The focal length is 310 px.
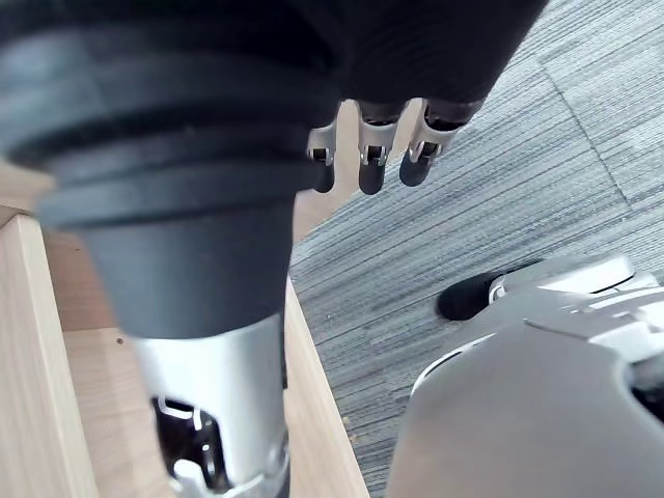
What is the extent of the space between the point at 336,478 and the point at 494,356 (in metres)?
0.58

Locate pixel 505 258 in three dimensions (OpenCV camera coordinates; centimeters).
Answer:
(31.2, -0.6, 52.9)

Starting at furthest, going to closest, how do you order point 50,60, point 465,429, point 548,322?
point 548,322
point 465,429
point 50,60

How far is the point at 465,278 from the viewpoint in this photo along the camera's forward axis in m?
0.55

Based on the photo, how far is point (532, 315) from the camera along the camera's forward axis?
17.2 centimetres

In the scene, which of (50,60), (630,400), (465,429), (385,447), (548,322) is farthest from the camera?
(385,447)

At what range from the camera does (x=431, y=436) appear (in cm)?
9.7

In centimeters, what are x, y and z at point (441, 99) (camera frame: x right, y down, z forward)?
(3.0, -4.2, 8.0)

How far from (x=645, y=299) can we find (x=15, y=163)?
0.600ft

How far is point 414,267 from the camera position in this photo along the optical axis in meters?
0.59

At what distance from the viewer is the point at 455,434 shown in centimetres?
9.2

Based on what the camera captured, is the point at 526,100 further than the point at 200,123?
Yes

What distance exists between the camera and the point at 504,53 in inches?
2.45

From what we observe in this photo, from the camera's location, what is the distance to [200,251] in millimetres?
46

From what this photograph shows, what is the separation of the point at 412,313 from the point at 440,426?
508 millimetres

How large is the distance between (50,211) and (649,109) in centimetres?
72.5

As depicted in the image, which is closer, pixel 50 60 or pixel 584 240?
pixel 50 60

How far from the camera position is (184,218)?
1.70 inches

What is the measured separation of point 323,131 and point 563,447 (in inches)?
5.53

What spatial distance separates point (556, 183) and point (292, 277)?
516 millimetres

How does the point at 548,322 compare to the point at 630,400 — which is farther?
the point at 548,322

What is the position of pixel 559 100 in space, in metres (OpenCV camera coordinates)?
(0.396, -0.271, 0.512)

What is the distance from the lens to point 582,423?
0.227 feet
